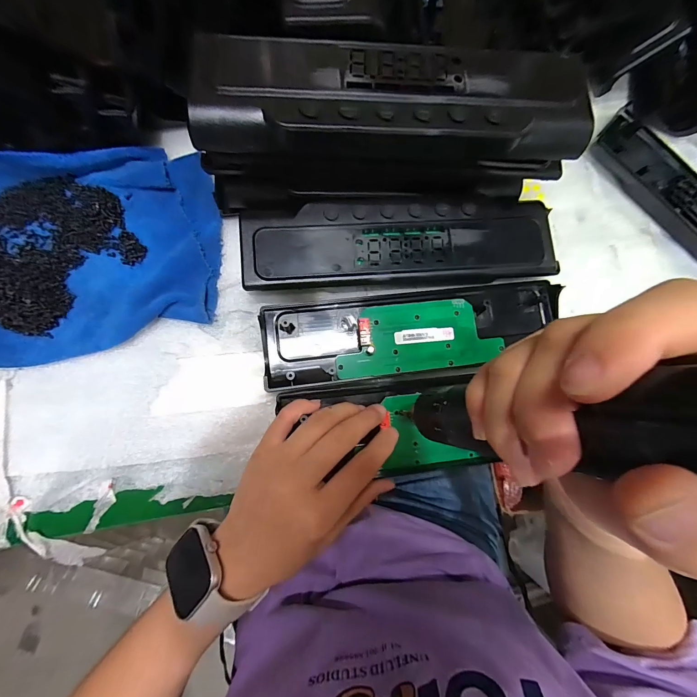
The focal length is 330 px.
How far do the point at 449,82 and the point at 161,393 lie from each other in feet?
0.928

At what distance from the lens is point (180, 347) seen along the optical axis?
0.255 m

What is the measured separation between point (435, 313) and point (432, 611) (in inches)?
8.94

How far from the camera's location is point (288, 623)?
27.1cm

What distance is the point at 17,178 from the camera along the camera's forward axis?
254 millimetres

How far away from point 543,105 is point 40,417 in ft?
1.298

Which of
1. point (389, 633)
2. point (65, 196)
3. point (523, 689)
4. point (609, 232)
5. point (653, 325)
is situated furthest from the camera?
point (609, 232)

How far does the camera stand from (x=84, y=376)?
0.820 feet

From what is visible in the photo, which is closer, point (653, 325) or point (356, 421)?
point (653, 325)

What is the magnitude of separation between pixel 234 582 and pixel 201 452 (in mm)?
88

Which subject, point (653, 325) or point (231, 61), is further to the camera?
point (231, 61)

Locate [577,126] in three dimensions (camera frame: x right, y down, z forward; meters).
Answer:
(0.143, -0.139, 0.209)

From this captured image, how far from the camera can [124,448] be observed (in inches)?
9.46

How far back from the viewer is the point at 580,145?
216mm

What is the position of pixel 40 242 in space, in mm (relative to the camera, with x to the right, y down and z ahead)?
(-235, -81, 256)

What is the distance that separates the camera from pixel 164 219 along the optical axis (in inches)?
10.44

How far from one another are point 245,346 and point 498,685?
26.4 centimetres

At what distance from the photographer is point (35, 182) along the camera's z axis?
25.9cm

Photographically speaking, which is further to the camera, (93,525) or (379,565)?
(379,565)

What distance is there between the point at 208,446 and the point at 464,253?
0.243 m

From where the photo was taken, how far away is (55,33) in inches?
7.80

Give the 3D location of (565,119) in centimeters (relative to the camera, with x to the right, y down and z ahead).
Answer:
(13.4, -14.2, 20.6)

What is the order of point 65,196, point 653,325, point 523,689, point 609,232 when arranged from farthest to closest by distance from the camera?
point 609,232
point 65,196
point 523,689
point 653,325
